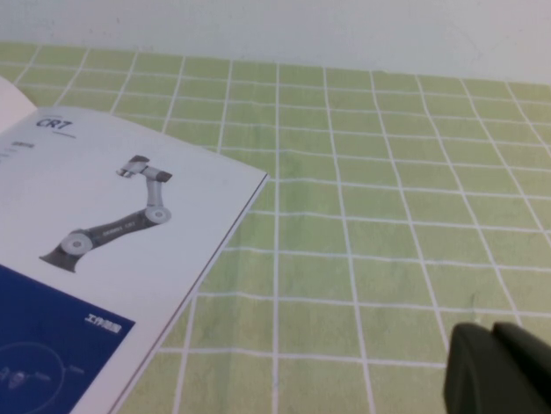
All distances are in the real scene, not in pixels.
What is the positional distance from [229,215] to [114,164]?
10.0cm

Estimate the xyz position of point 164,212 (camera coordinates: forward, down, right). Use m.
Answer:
(0.363, 0.004, -0.075)

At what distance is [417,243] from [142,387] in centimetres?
20.2

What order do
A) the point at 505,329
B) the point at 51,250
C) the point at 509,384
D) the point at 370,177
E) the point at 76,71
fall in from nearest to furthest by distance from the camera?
the point at 509,384, the point at 505,329, the point at 51,250, the point at 370,177, the point at 76,71

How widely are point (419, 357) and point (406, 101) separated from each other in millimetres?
298

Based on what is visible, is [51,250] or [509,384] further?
[51,250]

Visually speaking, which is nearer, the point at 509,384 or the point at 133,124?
the point at 509,384

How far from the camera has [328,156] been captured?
1.438ft

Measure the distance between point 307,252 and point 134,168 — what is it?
0.482 feet

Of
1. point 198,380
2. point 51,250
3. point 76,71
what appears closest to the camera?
point 198,380

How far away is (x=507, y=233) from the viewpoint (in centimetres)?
38.1

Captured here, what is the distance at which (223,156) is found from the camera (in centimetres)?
42.4

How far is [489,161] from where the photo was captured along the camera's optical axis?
1.481 feet

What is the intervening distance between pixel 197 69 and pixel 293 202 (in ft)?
0.718

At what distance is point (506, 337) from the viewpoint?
0.105 meters

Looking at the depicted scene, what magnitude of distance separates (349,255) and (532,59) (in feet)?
1.138

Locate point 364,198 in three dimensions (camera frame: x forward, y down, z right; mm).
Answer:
(398, -7, 66)

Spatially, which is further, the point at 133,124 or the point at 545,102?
the point at 545,102

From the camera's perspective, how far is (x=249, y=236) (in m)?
0.355

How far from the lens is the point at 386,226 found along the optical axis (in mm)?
375

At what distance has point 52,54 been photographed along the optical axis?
1.747 ft

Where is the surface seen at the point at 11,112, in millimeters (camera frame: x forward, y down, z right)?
(445, -78, -217)

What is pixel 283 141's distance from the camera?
44.9 cm
